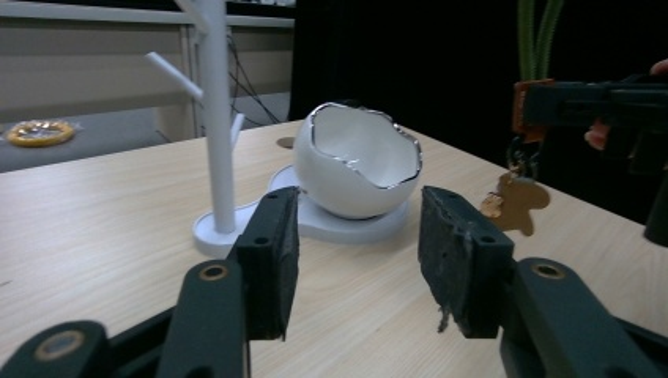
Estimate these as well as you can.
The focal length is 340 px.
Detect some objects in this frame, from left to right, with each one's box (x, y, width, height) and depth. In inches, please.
- yellow tape roll: [8, 120, 66, 26], 70.1 in
- white tree stand: [147, 0, 261, 258], 12.7 in
- white eggshell bowl: [295, 102, 127, 117], 16.0 in

